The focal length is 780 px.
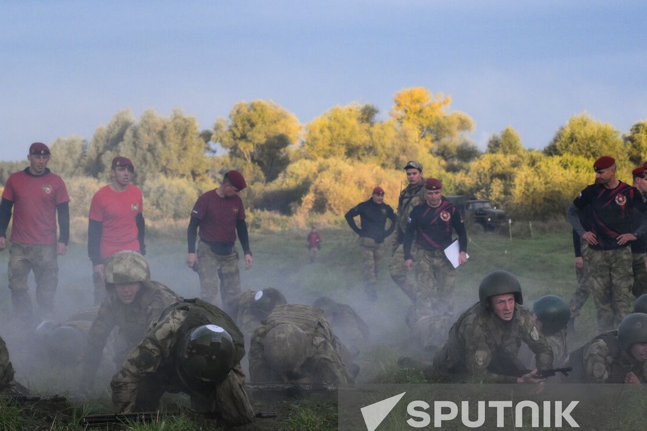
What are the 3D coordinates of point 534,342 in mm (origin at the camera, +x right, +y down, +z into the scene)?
(2015, 1216, 7528)

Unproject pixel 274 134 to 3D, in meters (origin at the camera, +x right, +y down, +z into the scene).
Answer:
(-4.04, -6.73, 65.06)

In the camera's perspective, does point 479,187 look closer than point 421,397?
No

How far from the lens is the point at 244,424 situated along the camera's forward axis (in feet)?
21.2

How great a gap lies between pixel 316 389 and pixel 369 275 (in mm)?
7481

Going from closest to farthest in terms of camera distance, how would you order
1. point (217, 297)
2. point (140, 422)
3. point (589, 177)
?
point (140, 422) < point (217, 297) < point (589, 177)

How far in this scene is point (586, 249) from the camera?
10.3 meters

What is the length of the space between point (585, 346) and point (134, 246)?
6110 millimetres

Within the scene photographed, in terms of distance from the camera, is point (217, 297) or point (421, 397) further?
point (217, 297)

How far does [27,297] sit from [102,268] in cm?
132

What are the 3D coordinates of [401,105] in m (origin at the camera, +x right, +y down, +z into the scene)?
(7.81, -11.03, 79.25)

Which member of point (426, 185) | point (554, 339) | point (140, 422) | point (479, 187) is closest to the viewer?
point (140, 422)

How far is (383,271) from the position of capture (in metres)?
19.4

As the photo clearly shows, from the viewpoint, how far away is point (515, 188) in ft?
134

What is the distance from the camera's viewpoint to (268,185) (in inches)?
2129

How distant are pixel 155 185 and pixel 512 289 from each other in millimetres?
42319

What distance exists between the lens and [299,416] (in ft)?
21.9

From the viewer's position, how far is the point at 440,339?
10263mm

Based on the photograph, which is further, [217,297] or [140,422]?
[217,297]

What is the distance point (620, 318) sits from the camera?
1008cm

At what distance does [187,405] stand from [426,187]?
5994 mm

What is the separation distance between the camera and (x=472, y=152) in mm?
79303

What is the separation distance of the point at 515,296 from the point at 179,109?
183ft
